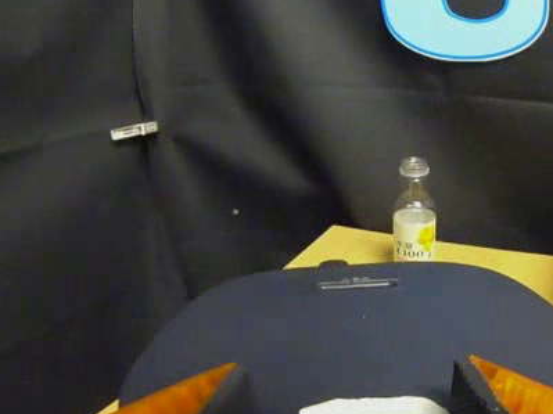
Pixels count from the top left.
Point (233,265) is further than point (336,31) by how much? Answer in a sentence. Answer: Subtracting the depth of point (336,31) from that of point (233,265) gives 27.2 centimetres.
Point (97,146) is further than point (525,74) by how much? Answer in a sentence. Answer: Subtracting the depth of point (525,74) from that of point (97,146) gives 25.4 centimetres.
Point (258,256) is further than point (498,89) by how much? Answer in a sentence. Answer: Subtracting the depth of point (498,89) from that of point (258,256) gives 35.9 centimetres.
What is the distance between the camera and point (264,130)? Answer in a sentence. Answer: Point (264,130) lies at roughly 85.2 centimetres from the camera.
